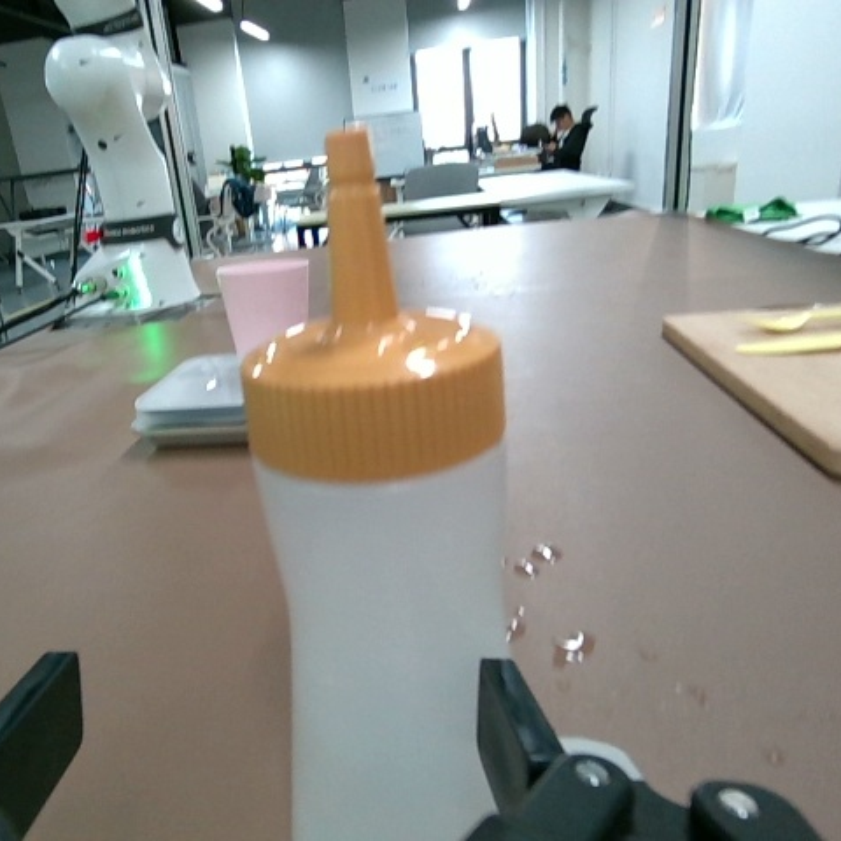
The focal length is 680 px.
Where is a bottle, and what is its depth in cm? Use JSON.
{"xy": [374, 403], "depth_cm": 9.7}
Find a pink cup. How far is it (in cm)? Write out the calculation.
Location: (265, 293)
Edges: (228, 313), (307, 292)
Span in pixels = √((307 - 228)² + (313 - 292)²) = 82 px
Physical span ≈ 6.6 cm
Depth = focal length · physical span / span in pixels = 680 · 6.6 / 82 = 54.7 cm
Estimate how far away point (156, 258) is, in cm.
106.4
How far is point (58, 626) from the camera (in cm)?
32.7
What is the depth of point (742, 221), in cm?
134.5
